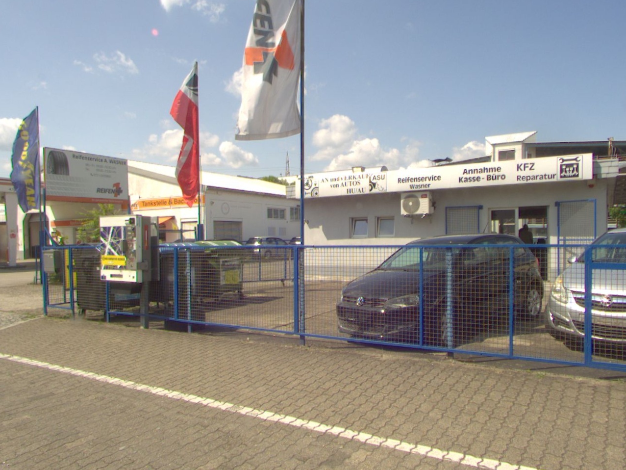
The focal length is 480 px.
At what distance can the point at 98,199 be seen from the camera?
1051 cm

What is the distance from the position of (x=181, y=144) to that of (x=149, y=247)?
6.05 m

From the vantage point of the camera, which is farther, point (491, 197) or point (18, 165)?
point (18, 165)

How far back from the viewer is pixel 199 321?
25.2 ft

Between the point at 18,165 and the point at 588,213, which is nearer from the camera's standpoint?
the point at 588,213

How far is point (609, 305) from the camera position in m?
4.96

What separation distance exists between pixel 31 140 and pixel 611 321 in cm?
1881

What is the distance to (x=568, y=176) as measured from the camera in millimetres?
12283

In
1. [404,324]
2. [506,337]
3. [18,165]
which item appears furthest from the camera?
[18,165]

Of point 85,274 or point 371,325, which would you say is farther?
point 85,274

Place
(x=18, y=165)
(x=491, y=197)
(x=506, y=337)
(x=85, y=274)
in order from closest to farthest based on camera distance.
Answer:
1. (x=506, y=337)
2. (x=85, y=274)
3. (x=491, y=197)
4. (x=18, y=165)

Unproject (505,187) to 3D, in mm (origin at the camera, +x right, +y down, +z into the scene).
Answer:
(5516, -1306, 13772)

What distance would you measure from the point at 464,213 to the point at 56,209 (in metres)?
35.3

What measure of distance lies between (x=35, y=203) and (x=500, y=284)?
1773cm

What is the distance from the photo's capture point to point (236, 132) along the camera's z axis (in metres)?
6.03

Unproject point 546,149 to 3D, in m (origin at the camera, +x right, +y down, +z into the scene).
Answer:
(36.81, -12.88, 75.59)

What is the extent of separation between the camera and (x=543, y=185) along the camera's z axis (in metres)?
13.3

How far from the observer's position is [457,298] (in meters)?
5.20

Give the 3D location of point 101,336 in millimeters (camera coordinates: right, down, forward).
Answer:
(-3089, 1430, 7048)

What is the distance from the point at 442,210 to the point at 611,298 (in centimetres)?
966

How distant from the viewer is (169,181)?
3187cm

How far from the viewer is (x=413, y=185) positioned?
14497 millimetres

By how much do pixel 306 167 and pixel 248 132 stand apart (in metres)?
0.87
